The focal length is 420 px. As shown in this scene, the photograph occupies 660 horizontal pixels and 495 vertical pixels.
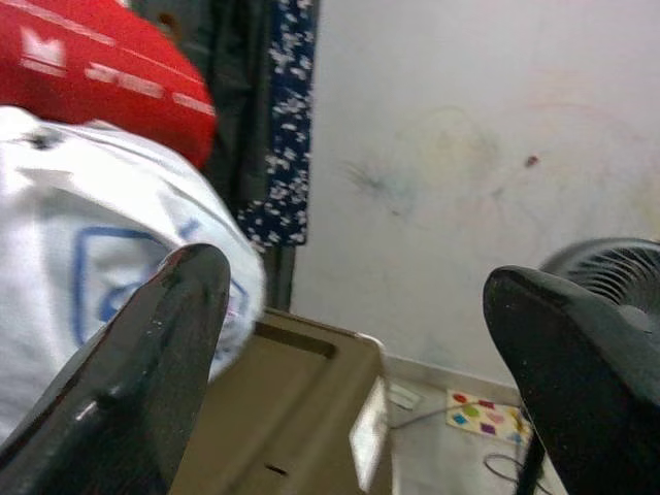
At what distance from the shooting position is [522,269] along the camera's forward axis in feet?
0.30

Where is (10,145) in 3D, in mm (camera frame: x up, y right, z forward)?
(59, -188, 241)

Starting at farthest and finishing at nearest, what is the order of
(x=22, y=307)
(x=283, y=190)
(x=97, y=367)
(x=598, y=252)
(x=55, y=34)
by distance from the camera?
(x=283, y=190) → (x=598, y=252) → (x=55, y=34) → (x=22, y=307) → (x=97, y=367)

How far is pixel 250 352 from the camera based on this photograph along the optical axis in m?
0.39

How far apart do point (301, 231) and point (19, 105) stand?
0.98 meters

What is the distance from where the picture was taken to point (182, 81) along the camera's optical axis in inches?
15.38

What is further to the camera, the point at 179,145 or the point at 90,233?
the point at 179,145

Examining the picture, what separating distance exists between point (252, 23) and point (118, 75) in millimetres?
569

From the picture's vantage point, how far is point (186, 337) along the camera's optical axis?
7.3 cm

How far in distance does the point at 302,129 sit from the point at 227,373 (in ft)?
2.99

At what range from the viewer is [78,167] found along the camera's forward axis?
246 mm

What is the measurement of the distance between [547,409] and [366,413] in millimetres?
302

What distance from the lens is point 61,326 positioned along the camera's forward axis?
0.22 meters

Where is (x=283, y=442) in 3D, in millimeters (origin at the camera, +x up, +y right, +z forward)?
(-135, -36, 286)

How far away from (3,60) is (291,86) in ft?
2.85

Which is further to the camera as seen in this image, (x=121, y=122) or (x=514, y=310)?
(x=121, y=122)

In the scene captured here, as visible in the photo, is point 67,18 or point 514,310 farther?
point 67,18

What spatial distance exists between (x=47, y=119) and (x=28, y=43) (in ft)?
0.16

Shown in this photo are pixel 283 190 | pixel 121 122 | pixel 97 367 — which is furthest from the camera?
pixel 283 190

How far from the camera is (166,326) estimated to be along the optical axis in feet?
0.21

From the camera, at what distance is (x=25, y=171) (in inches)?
8.85

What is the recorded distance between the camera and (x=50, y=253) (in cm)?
22.1

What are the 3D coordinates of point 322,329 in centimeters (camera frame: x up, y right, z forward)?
(-8.3, -1.3, 42.0)
